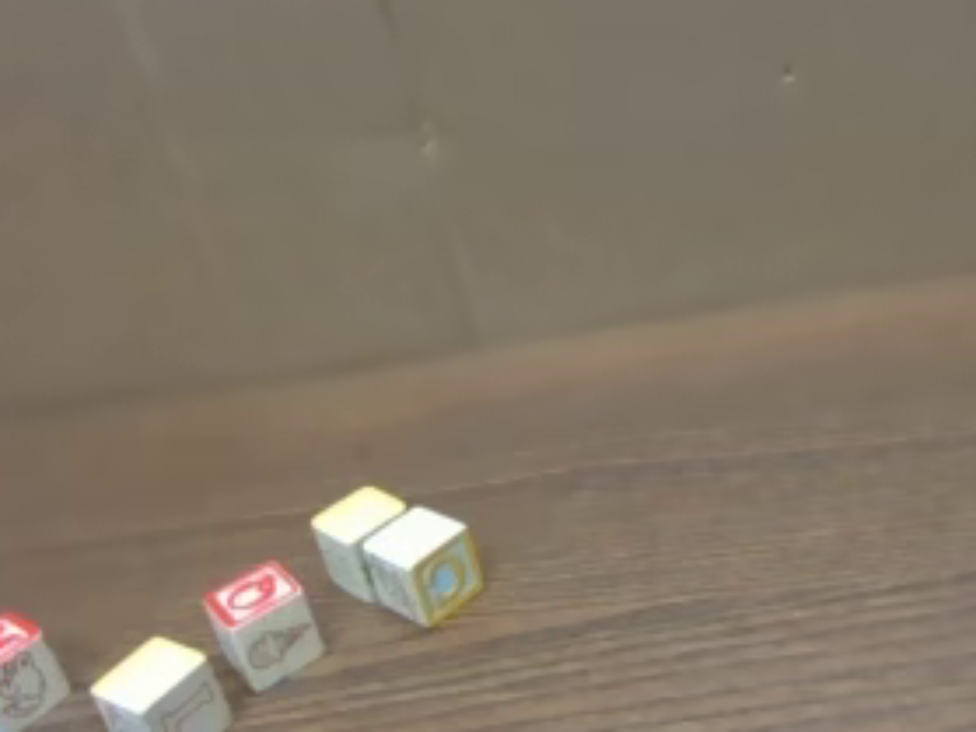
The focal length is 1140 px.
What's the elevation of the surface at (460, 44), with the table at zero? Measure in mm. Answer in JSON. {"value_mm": 167}
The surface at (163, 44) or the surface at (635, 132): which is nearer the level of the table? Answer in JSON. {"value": "surface at (635, 132)"}
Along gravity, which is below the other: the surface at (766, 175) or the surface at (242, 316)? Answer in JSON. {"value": "surface at (242, 316)"}
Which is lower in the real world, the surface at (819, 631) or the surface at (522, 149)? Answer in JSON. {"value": "surface at (819, 631)"}
